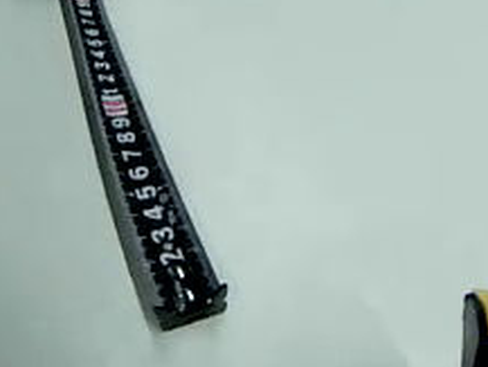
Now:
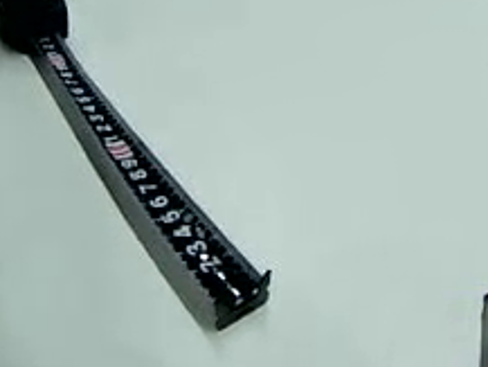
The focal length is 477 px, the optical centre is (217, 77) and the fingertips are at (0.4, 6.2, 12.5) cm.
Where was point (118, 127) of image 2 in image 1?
[121, 79]
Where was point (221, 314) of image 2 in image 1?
[166, 316]
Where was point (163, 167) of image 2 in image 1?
[152, 133]
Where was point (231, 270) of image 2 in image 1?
[192, 269]
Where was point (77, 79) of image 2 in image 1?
[95, 19]
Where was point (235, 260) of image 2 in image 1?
[198, 258]
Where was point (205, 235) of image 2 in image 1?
[176, 222]
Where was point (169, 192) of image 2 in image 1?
[152, 164]
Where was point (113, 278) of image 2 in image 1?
[85, 255]
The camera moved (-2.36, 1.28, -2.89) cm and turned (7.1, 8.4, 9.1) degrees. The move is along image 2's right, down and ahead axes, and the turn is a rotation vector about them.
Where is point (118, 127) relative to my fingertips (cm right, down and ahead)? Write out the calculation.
In image 1: (121, 79)
Lens distortion: small
Corrected for the turn = (121, 79) rotated by (-7.1, -8.4, -9.1) degrees = (51, 161)
Shift in x = 51 - 118 = -67 px
Pixels from centre = 51 - 217 = -166 px
Depth = (focal length * move right - pixels from centre * move ahead) / shift = (477 * (-2.36) - (-166) * (-2.89)) / (-67) = (-1125.72 - 479.74) / (-67) = -1605.46 / (-67) = 24.0 cm
Right of the camera = (x - centre x) * depth / focal length = (118 - 217) * 24.0 / 477 = -5.0 cm
Down from the camera = (y - centre y) * depth / focal length = (127 - 77) * 24.0 / 477 = 2.5 cm
Offset = (right, down, depth) - fingertips = (-5.0, 2.5, 24.0) - (0.4, 6.2, 12.5) = (-5.4, -3.7, 11.5) cm
Would the fingertips close on that exact spot? no
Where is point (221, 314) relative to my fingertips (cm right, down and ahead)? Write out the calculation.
In image 1: (166, 316)
Lens distortion: large, but it mostly cancels out here
Corrected for the turn = (166, 316) rotated by (-7.1, -8.4, -9.1) degrees = (135, 413)
Shift in y = 413 - 314 = 99 px
Pixels from centre = 413 - 77 = 336 px
Depth = (focal length * move down - pixels from centre * move ahead) / shift = (477 * 1.28 - 336 * (-2.89)) / 99 = (610.56 - (-971.04)) / 99 = 1581.6 / 99 = 16.0 cm
Right of the camera ~ 0.1 cm
Down from the camera ~ 8.7 cm
Offset = (right, down, depth) - fingertips = (0.1, 8.7, 16.0) - (0.4, 6.2, 12.5) = (-0.3, 2.5, 3.5) cm
Would the fingertips close on that exact spot? no
